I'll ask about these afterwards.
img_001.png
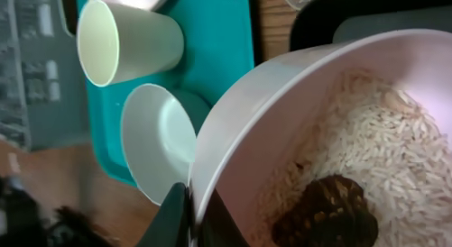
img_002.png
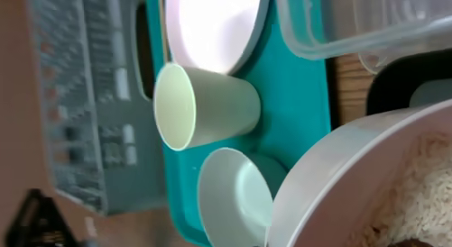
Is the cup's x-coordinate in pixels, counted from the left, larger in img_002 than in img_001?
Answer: yes
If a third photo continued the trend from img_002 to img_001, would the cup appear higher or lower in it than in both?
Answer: higher
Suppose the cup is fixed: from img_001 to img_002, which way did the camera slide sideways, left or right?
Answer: left
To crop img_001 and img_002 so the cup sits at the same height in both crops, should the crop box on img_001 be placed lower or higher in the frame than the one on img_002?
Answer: higher
